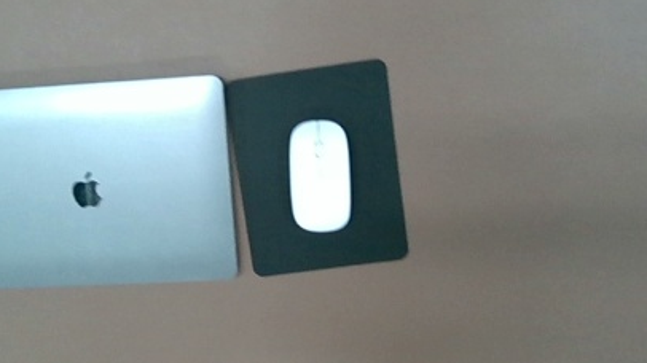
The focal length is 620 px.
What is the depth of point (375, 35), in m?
0.613
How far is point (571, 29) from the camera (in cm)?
60.3
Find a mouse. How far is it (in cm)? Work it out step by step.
Location: (321, 175)
Endpoints: (320, 120), (320, 231)
Span in pixels = 231 - 120 = 111 px
Real span: about 11.3 cm
Depth = focal length * real span / span in pixels = 620 * 11.3 / 111 = 63.1 cm
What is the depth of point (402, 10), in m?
0.608
